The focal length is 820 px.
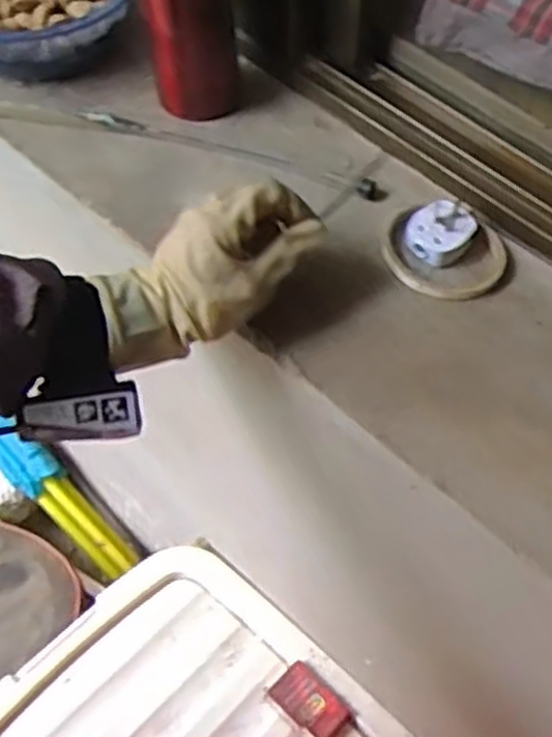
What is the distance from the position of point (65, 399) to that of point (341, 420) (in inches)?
6.95

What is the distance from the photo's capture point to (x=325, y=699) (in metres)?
0.981

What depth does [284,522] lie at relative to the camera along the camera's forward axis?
33.85 inches

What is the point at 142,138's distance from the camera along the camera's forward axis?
671 millimetres

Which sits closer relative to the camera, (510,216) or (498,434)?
(498,434)

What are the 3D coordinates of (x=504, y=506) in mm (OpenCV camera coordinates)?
(142, 85, 499)

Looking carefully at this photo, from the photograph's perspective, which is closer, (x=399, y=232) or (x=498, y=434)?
(x=498, y=434)

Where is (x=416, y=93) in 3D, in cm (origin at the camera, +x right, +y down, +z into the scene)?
(11.5, -22.5, 66.1)

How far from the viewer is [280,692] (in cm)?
98.8

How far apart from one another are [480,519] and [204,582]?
64.1 centimetres

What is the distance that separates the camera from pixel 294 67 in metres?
0.692

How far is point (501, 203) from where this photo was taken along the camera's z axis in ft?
2.070

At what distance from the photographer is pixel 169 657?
103.1 cm

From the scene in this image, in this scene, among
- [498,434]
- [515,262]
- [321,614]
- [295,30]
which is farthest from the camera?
[321,614]

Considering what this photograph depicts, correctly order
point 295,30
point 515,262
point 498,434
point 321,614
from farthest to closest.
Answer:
point 321,614 > point 295,30 > point 515,262 > point 498,434

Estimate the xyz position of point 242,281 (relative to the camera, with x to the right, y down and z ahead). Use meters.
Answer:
(-0.020, -0.054, 0.517)

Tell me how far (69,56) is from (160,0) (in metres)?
0.098

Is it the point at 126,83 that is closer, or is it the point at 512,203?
the point at 512,203

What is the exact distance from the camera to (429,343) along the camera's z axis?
555 millimetres

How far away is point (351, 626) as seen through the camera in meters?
0.891

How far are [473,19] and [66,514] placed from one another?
120.4 cm

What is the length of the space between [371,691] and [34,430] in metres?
0.619

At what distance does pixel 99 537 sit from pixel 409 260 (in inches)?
36.61
